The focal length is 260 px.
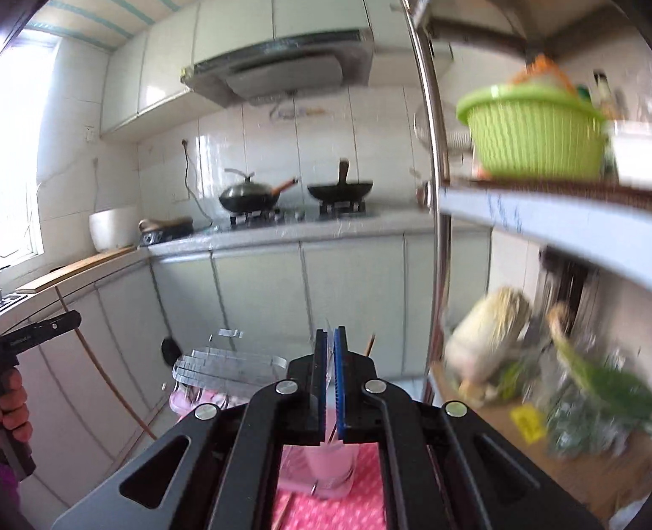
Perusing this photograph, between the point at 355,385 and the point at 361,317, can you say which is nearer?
the point at 355,385

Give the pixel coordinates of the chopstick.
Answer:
[95,358]

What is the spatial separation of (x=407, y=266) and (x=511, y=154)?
803 mm

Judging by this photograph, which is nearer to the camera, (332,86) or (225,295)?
(225,295)

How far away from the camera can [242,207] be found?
1.190 m

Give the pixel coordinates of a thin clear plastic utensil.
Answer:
(333,432)

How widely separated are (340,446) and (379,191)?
1377mm

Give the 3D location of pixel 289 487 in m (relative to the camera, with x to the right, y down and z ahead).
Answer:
(-0.055, 0.327, 0.278)

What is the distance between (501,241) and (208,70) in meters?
1.433

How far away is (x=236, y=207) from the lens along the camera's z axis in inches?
46.82

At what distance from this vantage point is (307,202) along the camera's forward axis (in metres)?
1.489

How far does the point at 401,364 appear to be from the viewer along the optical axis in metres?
1.102

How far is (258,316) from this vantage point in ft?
3.572

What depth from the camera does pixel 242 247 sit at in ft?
3.311

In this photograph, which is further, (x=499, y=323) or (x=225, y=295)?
(x=225, y=295)

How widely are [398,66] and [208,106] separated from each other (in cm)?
109.2

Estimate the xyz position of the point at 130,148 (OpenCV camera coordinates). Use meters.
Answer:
(-1.452, -0.867, 1.390)

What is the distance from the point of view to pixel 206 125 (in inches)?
55.15

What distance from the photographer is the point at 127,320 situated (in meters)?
0.879
